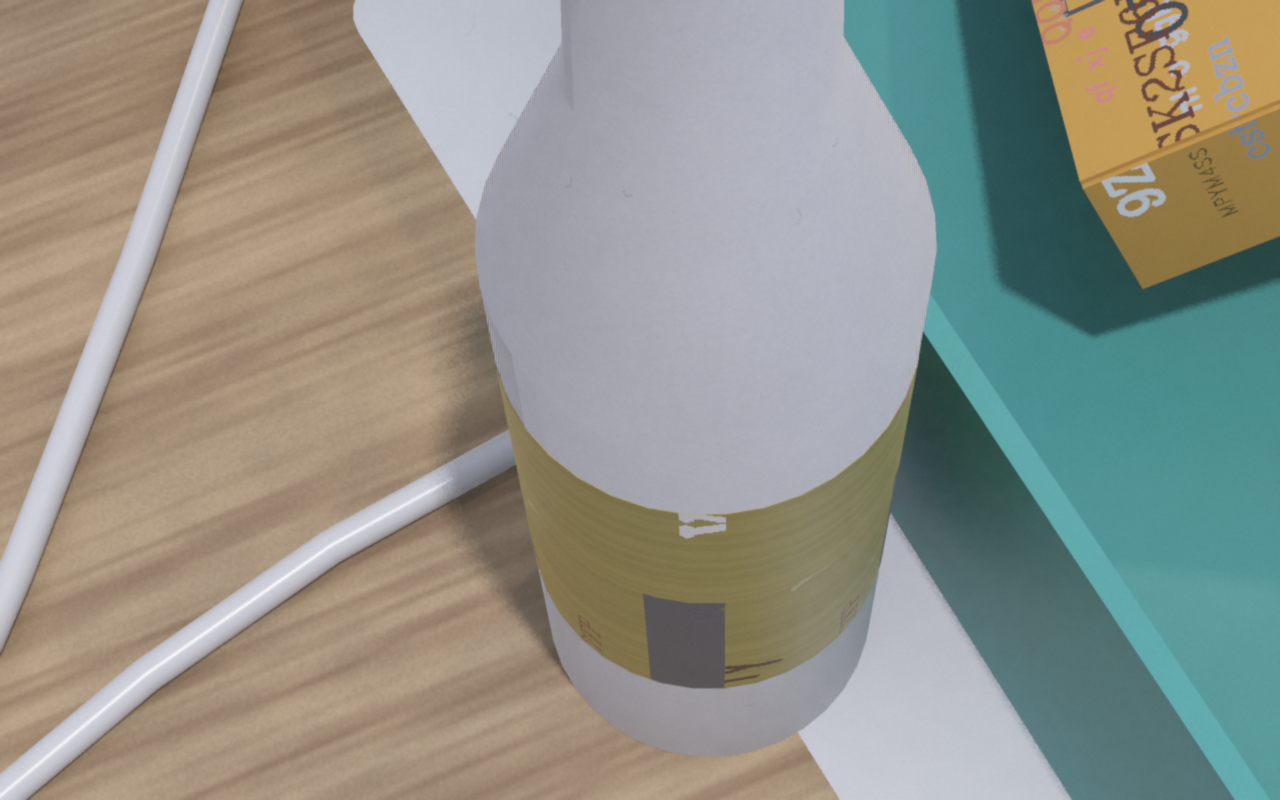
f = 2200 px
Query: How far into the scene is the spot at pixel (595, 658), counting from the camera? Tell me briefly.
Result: The depth is 36.9 cm.
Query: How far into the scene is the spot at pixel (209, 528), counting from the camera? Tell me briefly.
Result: The depth is 42.0 cm.
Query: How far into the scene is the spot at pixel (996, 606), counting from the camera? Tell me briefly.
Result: The depth is 38.0 cm.
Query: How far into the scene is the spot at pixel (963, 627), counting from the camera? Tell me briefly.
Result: The depth is 40.6 cm.
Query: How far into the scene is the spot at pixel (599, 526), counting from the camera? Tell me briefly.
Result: The depth is 30.8 cm.
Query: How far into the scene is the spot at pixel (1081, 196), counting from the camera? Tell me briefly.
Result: The depth is 44.1 cm.
